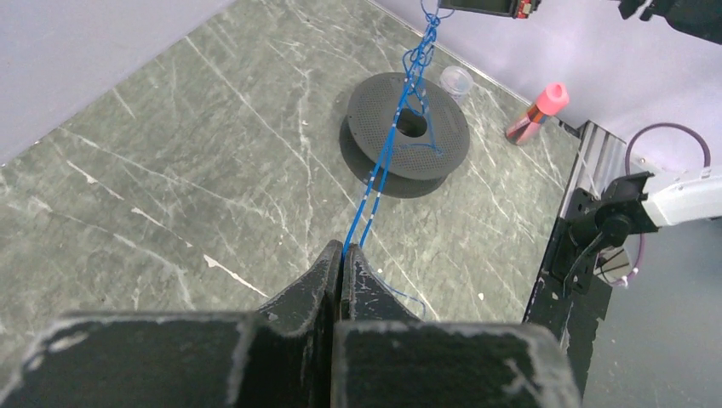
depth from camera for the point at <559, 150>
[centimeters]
The camera is 72.2 cm from the point at <559, 150>.

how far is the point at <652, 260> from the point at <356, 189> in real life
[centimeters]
Straight line: 55.7 cm.

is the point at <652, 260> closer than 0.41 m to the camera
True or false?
False.

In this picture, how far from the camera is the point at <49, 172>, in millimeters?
It's about 473 mm away.

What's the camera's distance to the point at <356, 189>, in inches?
I'd estimate 22.6 in.

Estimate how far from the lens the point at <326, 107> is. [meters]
It's 0.625 m away.

